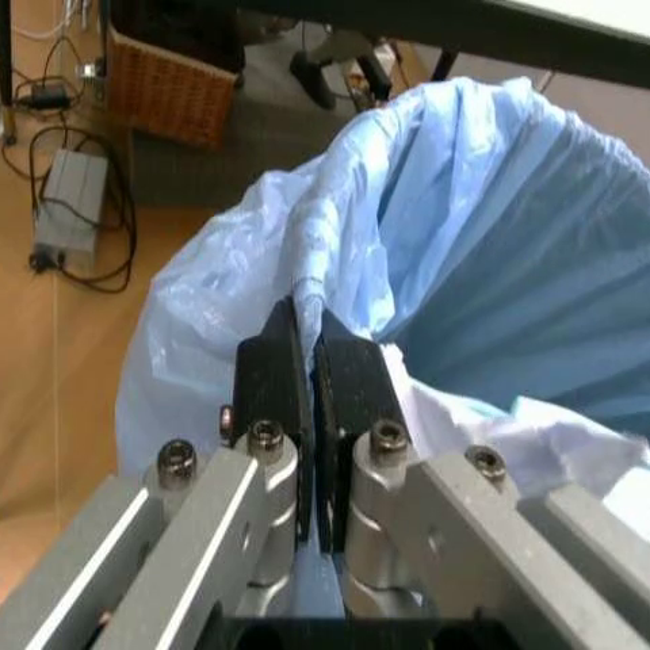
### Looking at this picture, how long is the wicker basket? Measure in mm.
Around 285 mm.

